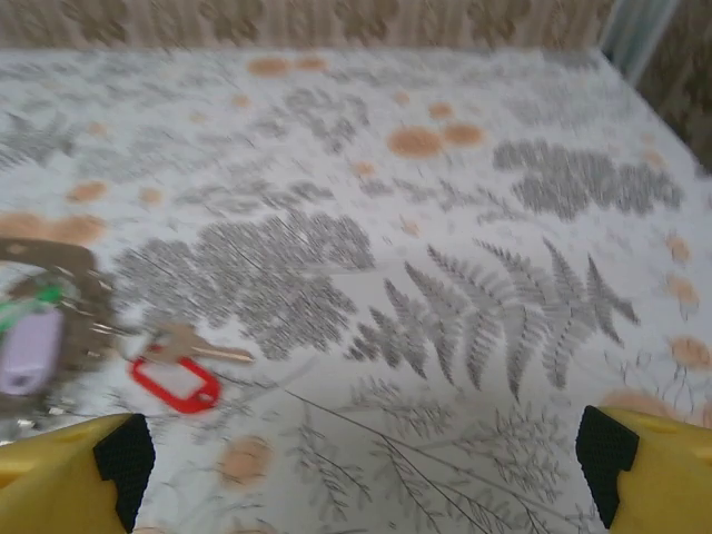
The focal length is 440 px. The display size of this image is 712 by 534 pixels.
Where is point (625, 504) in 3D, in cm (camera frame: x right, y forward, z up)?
(4.9, 8.0, -4.4)

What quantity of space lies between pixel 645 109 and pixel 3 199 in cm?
50.3

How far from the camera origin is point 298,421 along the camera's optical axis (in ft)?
0.632

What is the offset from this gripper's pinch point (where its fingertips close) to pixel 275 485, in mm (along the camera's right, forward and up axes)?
(-35, 82, -53)

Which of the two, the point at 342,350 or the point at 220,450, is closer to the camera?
the point at 220,450

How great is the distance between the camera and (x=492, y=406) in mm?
198

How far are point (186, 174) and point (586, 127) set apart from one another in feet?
1.040

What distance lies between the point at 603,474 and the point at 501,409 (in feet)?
0.377

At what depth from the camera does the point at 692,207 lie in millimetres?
291

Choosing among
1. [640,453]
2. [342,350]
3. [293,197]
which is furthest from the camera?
[293,197]

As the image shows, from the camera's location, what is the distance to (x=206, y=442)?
18.6 cm

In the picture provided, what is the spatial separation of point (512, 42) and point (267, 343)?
1.478ft

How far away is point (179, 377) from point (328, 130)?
221 millimetres

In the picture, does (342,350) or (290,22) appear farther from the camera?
(290,22)

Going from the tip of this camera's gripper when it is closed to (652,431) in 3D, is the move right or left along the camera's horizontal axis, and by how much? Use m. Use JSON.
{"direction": "right", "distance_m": 0.051}

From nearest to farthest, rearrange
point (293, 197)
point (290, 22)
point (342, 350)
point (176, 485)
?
point (176, 485)
point (342, 350)
point (293, 197)
point (290, 22)

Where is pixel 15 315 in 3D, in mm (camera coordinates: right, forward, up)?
(-182, 227, -26)

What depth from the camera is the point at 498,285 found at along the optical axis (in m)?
0.245

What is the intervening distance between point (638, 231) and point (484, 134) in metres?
0.134

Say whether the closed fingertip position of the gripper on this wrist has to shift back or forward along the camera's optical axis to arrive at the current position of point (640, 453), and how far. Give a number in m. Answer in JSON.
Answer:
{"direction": "back", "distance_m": 0.018}

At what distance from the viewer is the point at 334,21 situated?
1.523 feet

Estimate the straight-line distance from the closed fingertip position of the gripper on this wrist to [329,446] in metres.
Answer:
0.102

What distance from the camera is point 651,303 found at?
23.8 centimetres

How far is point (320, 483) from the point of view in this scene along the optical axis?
0.176m

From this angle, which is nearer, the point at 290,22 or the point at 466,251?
the point at 466,251

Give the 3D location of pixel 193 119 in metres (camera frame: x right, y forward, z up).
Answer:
(-0.136, 0.354, 0.121)

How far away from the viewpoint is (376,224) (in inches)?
10.85
